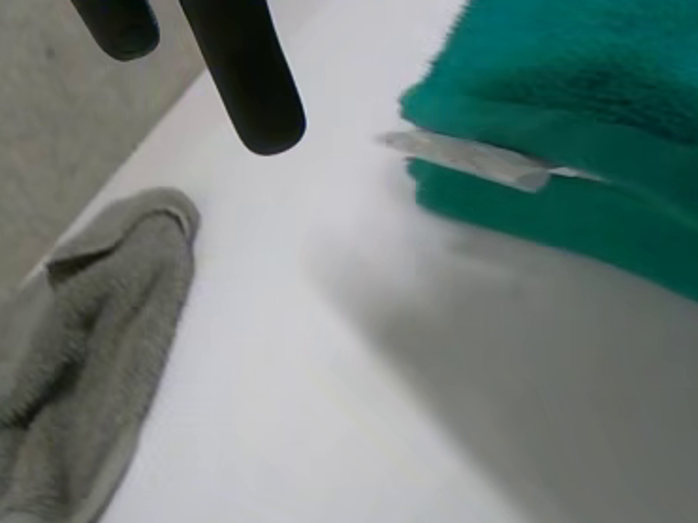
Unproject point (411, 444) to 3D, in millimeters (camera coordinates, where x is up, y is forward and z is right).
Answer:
(-50, 203, 17)

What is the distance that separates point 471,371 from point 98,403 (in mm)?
189

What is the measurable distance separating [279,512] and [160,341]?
131mm

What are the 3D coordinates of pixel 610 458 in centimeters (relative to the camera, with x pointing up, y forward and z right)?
(-4.5, 16.5, 5.9)

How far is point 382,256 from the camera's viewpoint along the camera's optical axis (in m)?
0.26

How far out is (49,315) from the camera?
13.84 inches

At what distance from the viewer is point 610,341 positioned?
18.0 cm

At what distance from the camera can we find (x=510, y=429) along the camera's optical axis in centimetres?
18.5

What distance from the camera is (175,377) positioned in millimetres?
315

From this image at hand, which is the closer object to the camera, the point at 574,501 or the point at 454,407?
the point at 574,501

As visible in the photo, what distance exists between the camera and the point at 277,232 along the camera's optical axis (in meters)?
0.33

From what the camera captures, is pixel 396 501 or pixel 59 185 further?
pixel 59 185

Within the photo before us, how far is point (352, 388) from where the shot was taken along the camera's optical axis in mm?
232

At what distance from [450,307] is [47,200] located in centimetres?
51.7

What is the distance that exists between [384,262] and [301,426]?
0.06m

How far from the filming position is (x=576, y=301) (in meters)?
0.19

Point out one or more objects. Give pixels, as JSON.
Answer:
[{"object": "white label", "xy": [473, 160]}, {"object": "green towel", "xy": [623, 85]}]

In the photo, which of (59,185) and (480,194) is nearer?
(480,194)
